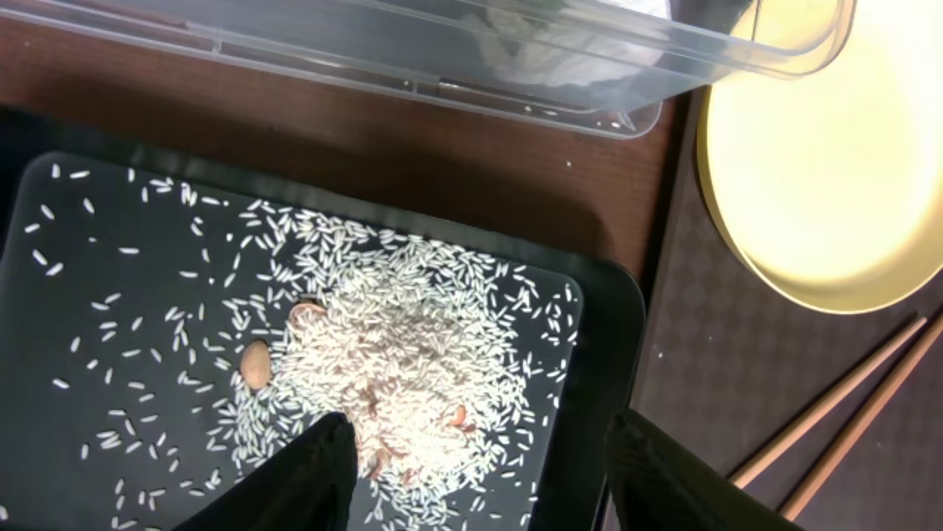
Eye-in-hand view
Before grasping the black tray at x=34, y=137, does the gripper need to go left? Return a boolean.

True

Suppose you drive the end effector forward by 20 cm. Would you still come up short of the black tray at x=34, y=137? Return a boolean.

False

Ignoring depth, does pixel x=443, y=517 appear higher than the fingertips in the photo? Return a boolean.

False

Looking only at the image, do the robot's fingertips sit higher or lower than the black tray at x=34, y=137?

Lower

